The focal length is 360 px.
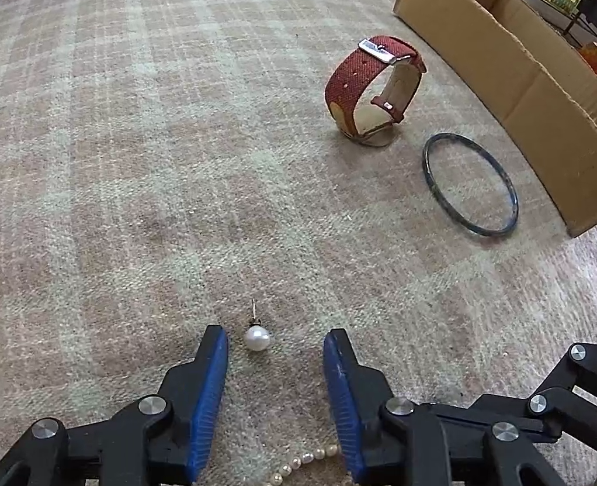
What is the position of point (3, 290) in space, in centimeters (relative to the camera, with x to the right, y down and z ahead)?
(-11.4, 1.9, 10.5)

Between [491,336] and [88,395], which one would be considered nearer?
[88,395]

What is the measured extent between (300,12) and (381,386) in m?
0.261

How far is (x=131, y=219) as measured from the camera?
0.133 m

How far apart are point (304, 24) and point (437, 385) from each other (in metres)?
0.242

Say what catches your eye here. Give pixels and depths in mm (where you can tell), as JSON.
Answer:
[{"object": "small pearl earring", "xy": [257, 337], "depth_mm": 124}, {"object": "red watch", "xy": [374, 88]}, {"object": "dark bangle", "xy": [471, 189]}, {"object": "open cardboard box", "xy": [523, 75], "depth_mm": 194}]

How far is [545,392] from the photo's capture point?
106 millimetres

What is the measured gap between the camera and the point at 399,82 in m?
0.182

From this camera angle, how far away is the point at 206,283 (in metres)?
0.130

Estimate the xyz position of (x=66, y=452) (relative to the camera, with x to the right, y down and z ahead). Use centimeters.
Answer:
(-5.1, 4.8, 5.9)

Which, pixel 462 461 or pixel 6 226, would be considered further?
pixel 6 226

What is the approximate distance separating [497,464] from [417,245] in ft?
0.376

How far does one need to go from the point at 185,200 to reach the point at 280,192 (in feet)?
0.134

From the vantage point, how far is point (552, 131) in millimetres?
192

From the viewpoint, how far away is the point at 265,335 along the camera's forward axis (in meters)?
0.124

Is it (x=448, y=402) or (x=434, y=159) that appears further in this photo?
(x=434, y=159)

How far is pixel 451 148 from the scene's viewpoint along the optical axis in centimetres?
20.2

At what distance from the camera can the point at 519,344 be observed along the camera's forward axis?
154mm
